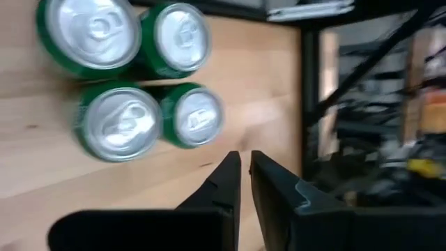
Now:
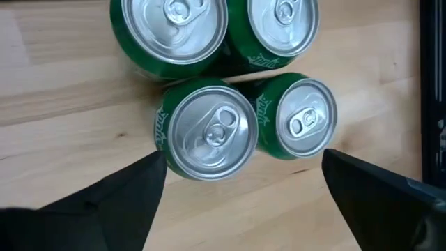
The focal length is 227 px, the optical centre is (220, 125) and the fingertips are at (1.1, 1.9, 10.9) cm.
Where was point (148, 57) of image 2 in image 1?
[71, 60]
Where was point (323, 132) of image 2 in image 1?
[213, 127]
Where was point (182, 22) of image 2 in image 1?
[103, 37]
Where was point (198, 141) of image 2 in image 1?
[112, 129]
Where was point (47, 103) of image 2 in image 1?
out of view
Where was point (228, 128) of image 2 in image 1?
[138, 120]
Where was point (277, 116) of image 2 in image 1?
[177, 114]
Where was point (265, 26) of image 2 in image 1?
[171, 47]
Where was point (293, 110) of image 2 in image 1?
[190, 110]
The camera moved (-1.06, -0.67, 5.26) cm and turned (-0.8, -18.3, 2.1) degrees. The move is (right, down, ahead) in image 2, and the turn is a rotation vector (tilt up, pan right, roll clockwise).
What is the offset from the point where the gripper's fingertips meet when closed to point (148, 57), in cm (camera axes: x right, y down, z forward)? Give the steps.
Match in image 1: (71, 60)
Lens distortion: small
With the camera's turn undone = (71, 60) rotated by (0.8, 18.3, -2.1) degrees = (157, 69)
Disparity in y = 69 - 57 = 12 px
Pixels from centre = 69 - 125 = -56 px
Depth = (focal length × move down - pixels from centre × move ahead) / disparity = (227 × (-0.67) - (-56) × 5.26) / 12 = (-152.09 - (-294.56)) / 12 = 142.47 / 12 = 11.9 cm
Right of the camera = (x - centre x) × depth / focal length = (148 - 220) × 11.9 / 227 = -3.8 cm
Down from the camera = (y - centre y) × depth / focal length = (57 - 125) × 11.9 / 227 = -3.6 cm
From the fingertips = (right, down, depth) - fingertips = (-3.8, -3.6, 11.9) - (1.1, 1.9, 10.9) = (-4.9, -5.5, 1.0) cm
If I closed now, would that point be between the fingertips? no
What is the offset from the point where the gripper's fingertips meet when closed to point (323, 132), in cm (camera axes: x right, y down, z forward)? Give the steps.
Match in image 1: (213, 127)
Lens distortion: small
With the camera's turn undone = (213, 127) rotated by (0.8, 18.3, -2.1) degrees = (287, 123)
Disparity in x = 287 - 323 = -36 px
Pixels from centre = 287 - 220 = 67 px
Depth = (focal length × move right - pixels from centre × move ahead) / disparity = (227 × (-1.06) - 67 × 5.26) / (-36) = (-240.62 - 352.42) / (-36) = -593.04 / (-36) = 16.5 cm
Right of the camera = (x - centre x) × depth / focal length = (323 - 220) × 16.5 / 227 = 7.5 cm
Down from the camera = (y - centre y) × depth / focal length = (132 - 125) × 16.5 / 227 = 0.5 cm
From the fingertips = (right, down, depth) - fingertips = (7.5, 0.5, 16.5) - (1.1, 1.9, 10.9) = (6.4, -1.4, 5.6) cm
If I closed now, would that point be between the fingertips? no
